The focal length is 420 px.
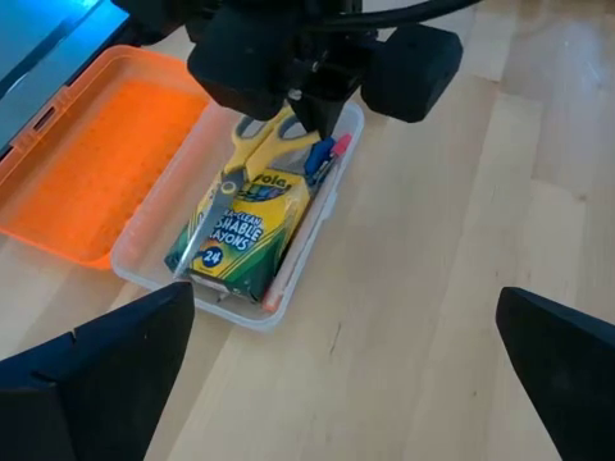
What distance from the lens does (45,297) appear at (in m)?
0.32

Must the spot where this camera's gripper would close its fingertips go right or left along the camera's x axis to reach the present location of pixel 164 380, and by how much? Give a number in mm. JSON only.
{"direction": "left", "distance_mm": 42}

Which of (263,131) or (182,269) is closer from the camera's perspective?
(182,269)

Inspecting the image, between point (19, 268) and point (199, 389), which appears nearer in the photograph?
point (199, 389)

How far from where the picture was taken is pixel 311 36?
221 millimetres

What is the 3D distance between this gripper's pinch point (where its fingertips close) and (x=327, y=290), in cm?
21.5

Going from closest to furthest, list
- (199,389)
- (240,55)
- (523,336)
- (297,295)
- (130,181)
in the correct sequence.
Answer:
(523,336) < (240,55) < (199,389) < (297,295) < (130,181)

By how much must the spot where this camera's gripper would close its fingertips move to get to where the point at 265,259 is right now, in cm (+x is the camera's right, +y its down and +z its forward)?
(-4.0, 0.0, 18.8)

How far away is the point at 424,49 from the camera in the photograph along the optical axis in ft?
0.75

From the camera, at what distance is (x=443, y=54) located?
22.9cm

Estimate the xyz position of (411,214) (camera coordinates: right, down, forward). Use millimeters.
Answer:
(89, -14, 354)

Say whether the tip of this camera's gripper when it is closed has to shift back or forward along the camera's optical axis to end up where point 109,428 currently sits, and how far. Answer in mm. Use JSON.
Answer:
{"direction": "back", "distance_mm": 38}

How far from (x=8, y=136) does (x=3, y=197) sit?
0.240 feet

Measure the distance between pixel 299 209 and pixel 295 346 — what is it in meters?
0.10

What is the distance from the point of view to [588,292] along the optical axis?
31.7 cm

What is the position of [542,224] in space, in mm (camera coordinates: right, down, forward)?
(198, -5, 347)

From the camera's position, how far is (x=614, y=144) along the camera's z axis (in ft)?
1.28

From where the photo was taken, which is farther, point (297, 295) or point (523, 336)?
point (297, 295)

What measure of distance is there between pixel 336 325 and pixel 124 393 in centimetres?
24.3

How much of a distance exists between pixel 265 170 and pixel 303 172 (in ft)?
0.14

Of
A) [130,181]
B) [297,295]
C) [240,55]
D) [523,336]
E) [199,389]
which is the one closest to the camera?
[523,336]

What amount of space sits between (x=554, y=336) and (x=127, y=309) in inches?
3.51

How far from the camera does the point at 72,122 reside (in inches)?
15.86

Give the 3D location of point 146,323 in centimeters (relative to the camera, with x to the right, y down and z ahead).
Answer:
(-3.2, 1.9, 8.2)

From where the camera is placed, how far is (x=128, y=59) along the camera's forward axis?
0.43 metres

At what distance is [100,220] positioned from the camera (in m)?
0.35
